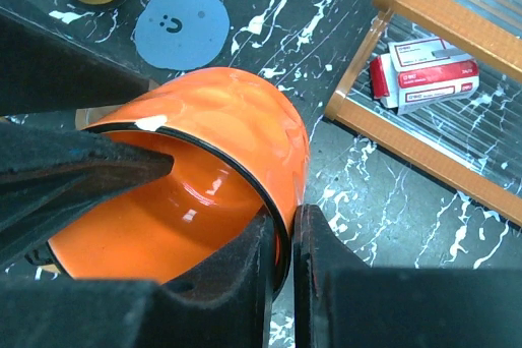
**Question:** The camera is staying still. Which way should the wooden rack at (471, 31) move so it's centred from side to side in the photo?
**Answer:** left

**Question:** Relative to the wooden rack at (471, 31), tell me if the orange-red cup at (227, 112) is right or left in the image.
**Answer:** left

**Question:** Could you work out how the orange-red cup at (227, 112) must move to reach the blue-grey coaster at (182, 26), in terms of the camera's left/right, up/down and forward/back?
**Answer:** 9.2 cm to the left; 11.3 cm up; 24.0 cm forward

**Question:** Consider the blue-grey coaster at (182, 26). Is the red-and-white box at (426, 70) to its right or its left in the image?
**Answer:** right

